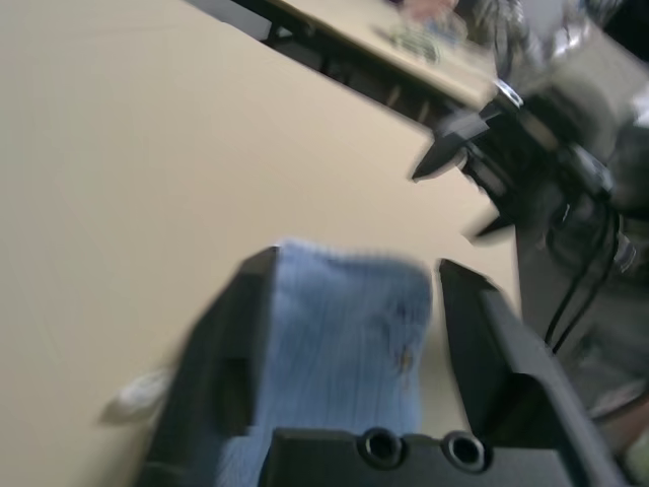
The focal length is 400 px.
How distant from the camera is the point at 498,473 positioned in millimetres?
58

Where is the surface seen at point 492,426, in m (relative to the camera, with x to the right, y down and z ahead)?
(0.036, 0.039, 0.085)

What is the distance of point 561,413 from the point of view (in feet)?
0.232

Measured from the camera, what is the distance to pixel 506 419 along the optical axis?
84 mm

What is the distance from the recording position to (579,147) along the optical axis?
0.235 metres

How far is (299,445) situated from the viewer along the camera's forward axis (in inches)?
2.36

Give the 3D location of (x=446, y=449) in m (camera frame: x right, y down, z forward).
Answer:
(0.019, 0.031, 0.060)

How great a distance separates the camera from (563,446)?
6.8cm

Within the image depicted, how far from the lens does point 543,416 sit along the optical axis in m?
0.075

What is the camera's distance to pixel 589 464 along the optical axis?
0.062m

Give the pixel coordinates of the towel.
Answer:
[346,335]

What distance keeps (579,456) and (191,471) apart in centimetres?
6.1
